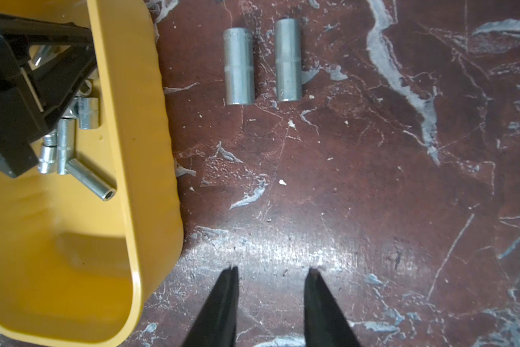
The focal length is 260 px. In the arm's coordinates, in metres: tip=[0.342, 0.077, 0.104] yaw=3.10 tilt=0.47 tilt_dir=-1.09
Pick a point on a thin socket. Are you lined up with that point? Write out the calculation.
Thin socket: pixel (237, 37)
Spot straight below the gripper: (302, 203)
Gap right in the picture ≈ -0.041 m
Gap up in the picture ≈ 0.106 m
Picture right, in the arm's axes = (cos(yaw), sin(yaw)) = (cos(3.10), sin(3.10)) = (-0.999, 0.042)
Picture up, in the arm's axes = (-sin(yaw), cos(yaw)) = (-0.042, -0.999)
Move = gap right × picture right + gap up × picture up = -0.041 × (-0.999, 0.042) + 0.106 × (-0.042, -0.999) = (0.037, -0.108) m
New position = tip + move = (0.342, 0.077) + (0.037, -0.108) = (0.379, -0.031) m
Length of the move = √(0.037² + (-0.108)²) = 0.114 m
Lined up (within 0.02 m)? 0.114 ≥ 0.02, so no
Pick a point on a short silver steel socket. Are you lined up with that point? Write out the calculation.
Short silver steel socket: pixel (76, 169)
Spot straight below the gripper: (302, 203)
Gap right in the picture ≈ -0.193 m
Gap up in the picture ≈ 0.014 m
Picture right, in the arm's axes = (cos(yaw), sin(yaw)) = (cos(3.10), sin(3.10)) = (-0.999, 0.042)
Picture up, in the arm's axes = (-sin(yaw), cos(yaw)) = (-0.042, -0.999)
Move = gap right × picture right + gap up × picture up = -0.193 × (-0.999, 0.042) + 0.014 × (-0.042, -0.999) = (0.192, -0.022) m
New position = tip + move = (0.342, 0.077) + (0.192, -0.022) = (0.534, 0.055) m
Length of the move = √(0.192² + (-0.022)²) = 0.193 m
Lined up (within 0.02 m)? 0.193 ≥ 0.02, so no
